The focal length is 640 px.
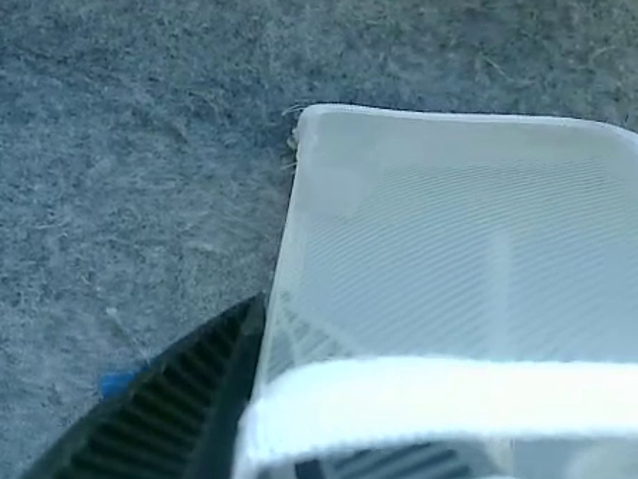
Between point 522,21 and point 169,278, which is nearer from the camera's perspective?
point 169,278

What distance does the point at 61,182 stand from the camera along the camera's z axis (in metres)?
0.26

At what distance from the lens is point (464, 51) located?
283mm

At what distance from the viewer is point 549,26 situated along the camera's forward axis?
0.29 m

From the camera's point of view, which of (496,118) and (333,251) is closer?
(333,251)

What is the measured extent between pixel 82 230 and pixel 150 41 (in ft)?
0.28

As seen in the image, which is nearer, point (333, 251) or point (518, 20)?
point (333, 251)

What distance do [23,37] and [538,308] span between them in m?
0.23

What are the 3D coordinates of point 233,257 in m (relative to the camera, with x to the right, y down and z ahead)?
(-0.035, 0.007, 0.262)

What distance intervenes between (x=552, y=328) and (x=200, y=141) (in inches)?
6.15

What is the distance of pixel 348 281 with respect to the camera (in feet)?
0.80

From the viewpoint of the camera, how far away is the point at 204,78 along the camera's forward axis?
267mm

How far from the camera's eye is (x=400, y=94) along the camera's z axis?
27.7 centimetres

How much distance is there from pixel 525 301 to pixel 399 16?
132 millimetres

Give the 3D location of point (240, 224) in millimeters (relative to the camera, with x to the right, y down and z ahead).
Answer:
(-33, -6, 264)

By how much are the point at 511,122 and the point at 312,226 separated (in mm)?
101

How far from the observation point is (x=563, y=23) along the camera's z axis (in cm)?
29.0

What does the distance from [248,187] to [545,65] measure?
14.2 centimetres

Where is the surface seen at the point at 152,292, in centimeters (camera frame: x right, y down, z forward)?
(-6.7, 2.2, 25.7)

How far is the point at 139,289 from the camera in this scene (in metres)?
0.26

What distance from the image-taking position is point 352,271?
0.24 m
